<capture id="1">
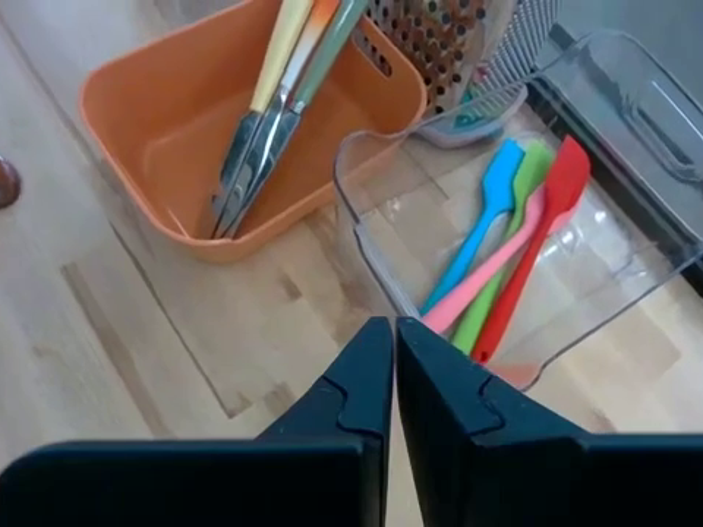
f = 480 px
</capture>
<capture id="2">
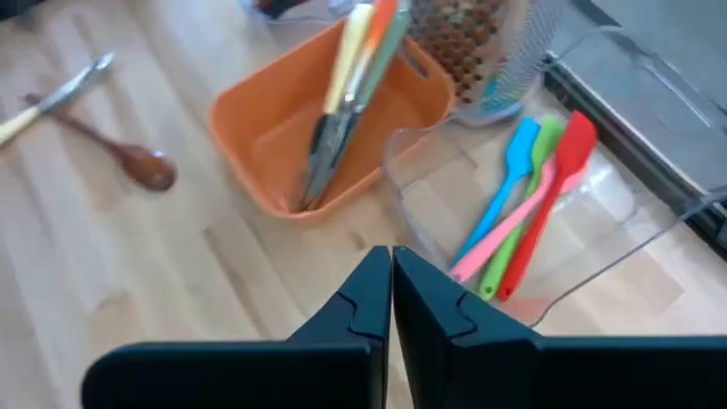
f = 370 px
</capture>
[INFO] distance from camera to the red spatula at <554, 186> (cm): 36.4
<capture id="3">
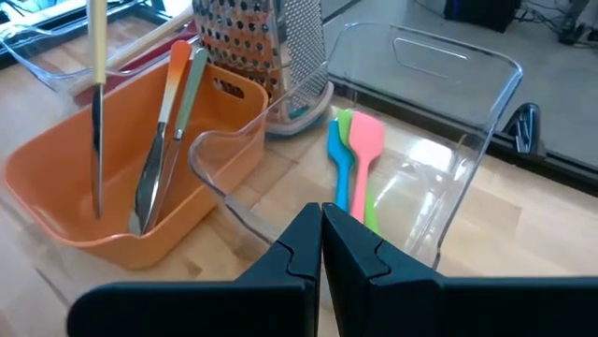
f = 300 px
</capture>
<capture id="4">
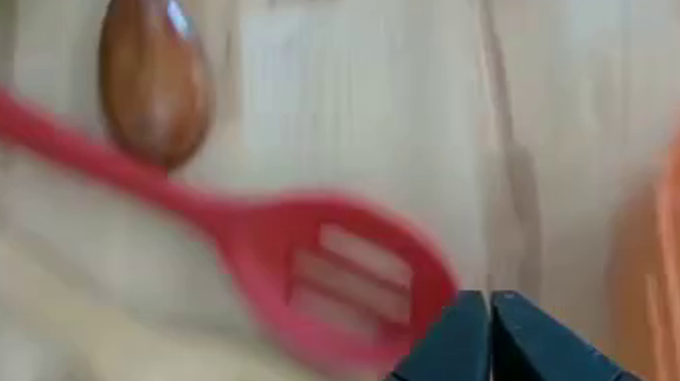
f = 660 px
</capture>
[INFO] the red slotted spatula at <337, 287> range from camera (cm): 24.0
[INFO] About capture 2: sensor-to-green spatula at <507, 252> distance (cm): 35.0
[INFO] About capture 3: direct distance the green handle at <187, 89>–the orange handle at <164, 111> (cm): 3.2
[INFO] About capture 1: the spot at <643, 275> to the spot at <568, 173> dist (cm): 10.5
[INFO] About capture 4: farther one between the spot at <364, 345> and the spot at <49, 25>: spot at <49, 25>
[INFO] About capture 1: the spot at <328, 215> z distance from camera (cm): 37.5
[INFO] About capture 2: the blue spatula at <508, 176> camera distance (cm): 37.9
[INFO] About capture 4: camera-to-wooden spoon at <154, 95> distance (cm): 25.5
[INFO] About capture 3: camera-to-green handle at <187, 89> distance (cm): 31.3
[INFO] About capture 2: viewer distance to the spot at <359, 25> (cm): 35.0
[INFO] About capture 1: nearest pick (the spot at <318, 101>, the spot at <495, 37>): spot at <495, 37>
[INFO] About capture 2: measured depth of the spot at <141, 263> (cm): 37.1
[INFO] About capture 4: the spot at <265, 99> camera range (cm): 26.3
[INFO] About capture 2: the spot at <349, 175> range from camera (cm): 39.2
